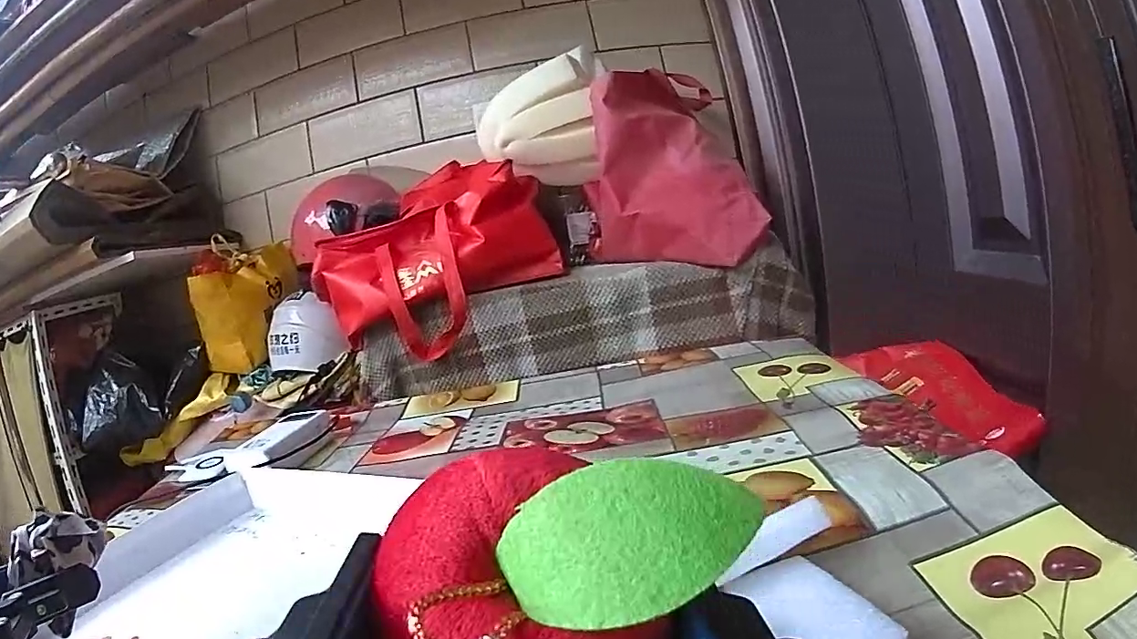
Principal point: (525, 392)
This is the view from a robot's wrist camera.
Give the 3D coordinates of the green felt leaf relative to the camera origin, in centimeters, with the axis convention x right, y down, z forward.
1.6, 2.4, 8.7
